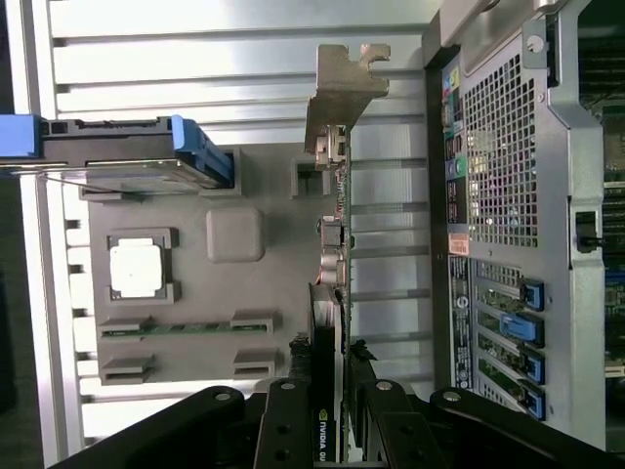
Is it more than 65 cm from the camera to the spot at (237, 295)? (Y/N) N
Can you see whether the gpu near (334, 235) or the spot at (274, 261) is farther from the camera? spot at (274, 261)
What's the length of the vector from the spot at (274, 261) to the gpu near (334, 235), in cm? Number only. 19.4
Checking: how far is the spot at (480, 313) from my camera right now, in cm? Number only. 32.0
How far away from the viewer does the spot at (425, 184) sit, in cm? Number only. 34.9
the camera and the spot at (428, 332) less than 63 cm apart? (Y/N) Y
